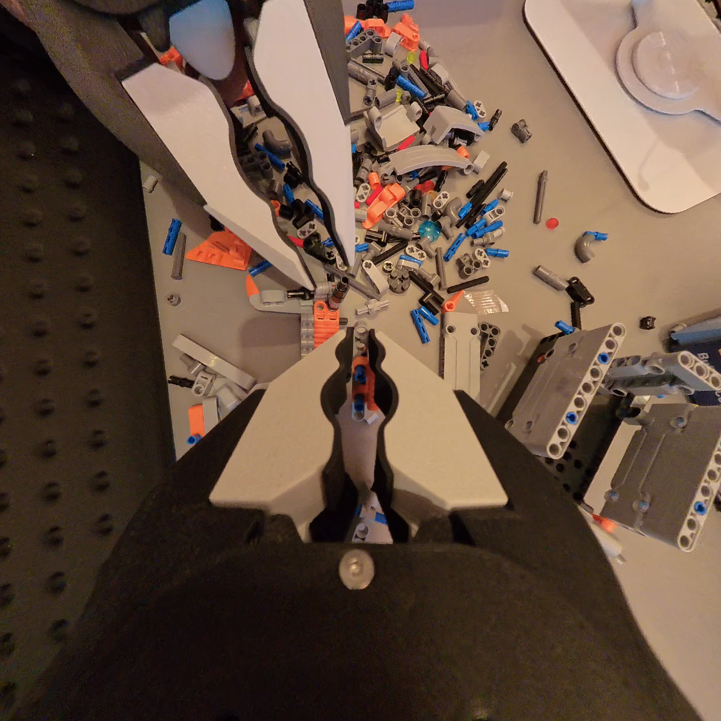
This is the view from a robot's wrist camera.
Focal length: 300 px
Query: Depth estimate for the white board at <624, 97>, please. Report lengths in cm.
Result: Looks like 25.0 cm.
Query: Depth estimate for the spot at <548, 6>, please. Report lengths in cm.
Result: Looks like 25.8 cm.
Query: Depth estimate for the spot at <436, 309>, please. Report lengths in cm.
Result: Looks like 20.4 cm.
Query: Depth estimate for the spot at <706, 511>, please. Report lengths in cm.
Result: Looks like 13.0 cm.
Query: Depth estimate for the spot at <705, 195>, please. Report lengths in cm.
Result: Looks like 24.3 cm.
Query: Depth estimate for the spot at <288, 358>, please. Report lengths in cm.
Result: Looks like 19.6 cm.
